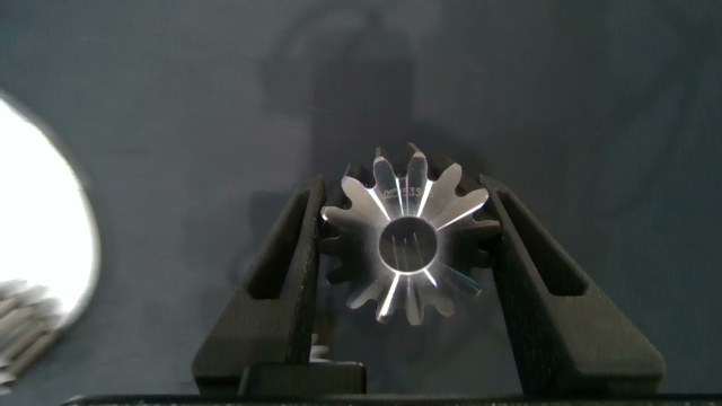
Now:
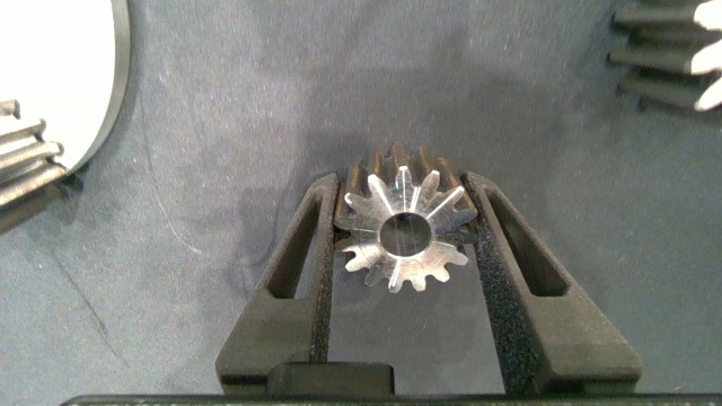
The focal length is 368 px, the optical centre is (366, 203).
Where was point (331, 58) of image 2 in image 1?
[239, 252]
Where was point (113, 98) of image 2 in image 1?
[100, 282]
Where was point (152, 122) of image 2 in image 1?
[125, 291]
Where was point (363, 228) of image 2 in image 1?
moved
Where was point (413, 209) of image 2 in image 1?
moved
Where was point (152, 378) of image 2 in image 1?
out of view
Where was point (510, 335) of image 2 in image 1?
on the gripper
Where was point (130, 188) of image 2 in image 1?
[108, 332]
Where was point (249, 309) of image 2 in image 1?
on the gripper
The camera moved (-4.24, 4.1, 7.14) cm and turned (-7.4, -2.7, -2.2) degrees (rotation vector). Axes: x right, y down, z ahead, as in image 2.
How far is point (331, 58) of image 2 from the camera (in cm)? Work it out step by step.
In image 1: (239, 252)
Lens distortion: small
Corrected for the turn = (239, 252) rotated by (7.4, 2.7, 2.2) degrees = (258, 199)
Parallax in y = 199 − 58 = 141 px
Pixels from centre = 199 − 203 = -4 px
Depth = (focal length × move down − pixels from centre × move ahead) ÷ parallax = (368 × 4.1 − (-4) × 7.14) ÷ 141 = (1508.8 − (-28.56)) ÷ 141 = 1537.36 ÷ 141 = 10.9 cm
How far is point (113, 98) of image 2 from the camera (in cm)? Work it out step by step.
In image 1: (100, 282)
Lens distortion: small
Corrected for the turn = (100, 282) rotated by (7.4, 2.7, 2.2) degrees = (128, 222)
Parallax in y = 222 − 98 = 124 px
Pixels from centre = 222 − 203 = 19 px
Depth = (focal length × move down − pixels from centre × move ahead) ÷ parallax = (368 × 4.1 − 19 × 7.14) ÷ 124 = (1508.8 − 135.66) ÷ 124 = 1373.14 ÷ 124 = 11.1 cm
